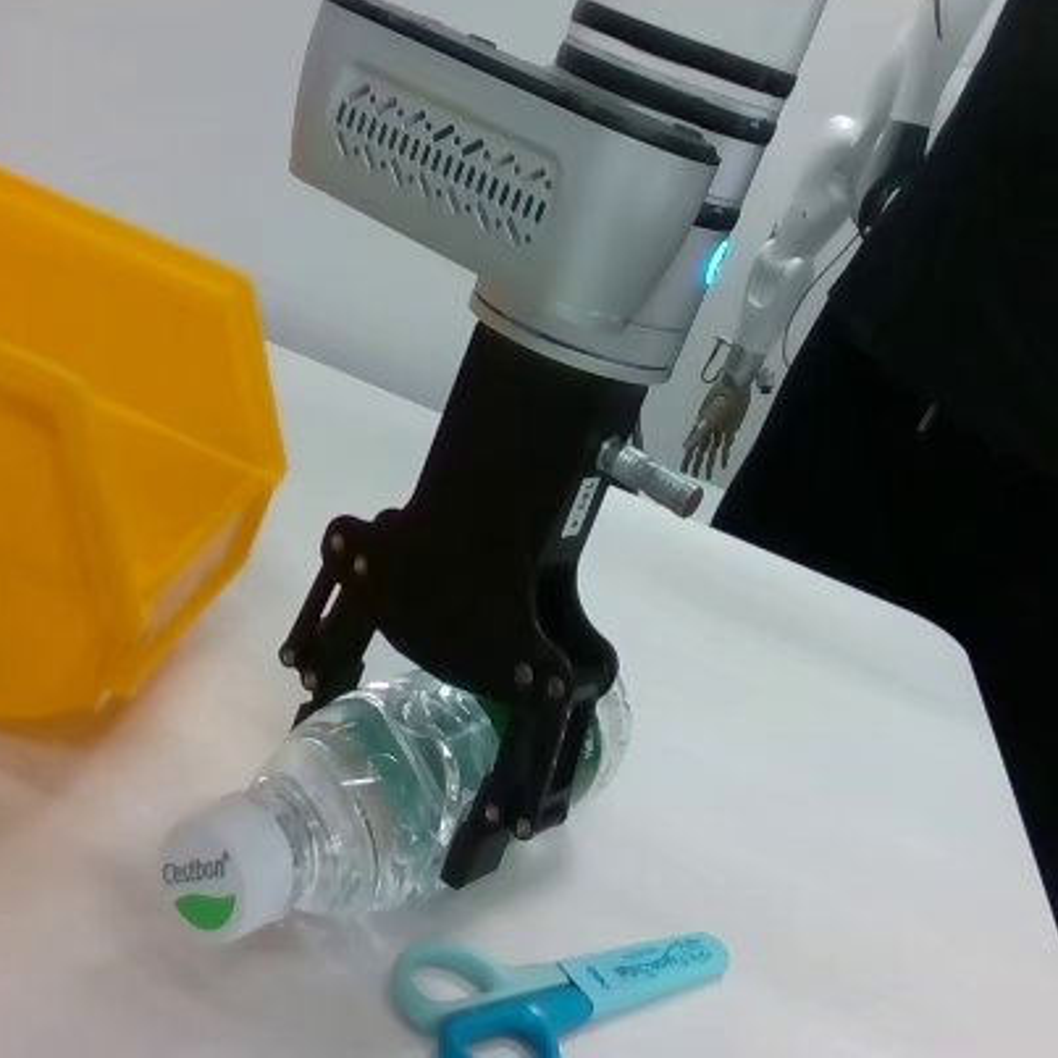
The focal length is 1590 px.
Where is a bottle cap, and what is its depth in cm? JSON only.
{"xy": [229, 875], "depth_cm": 39.2}
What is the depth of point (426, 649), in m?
0.426
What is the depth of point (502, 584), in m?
0.411
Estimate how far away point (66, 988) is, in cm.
38.7
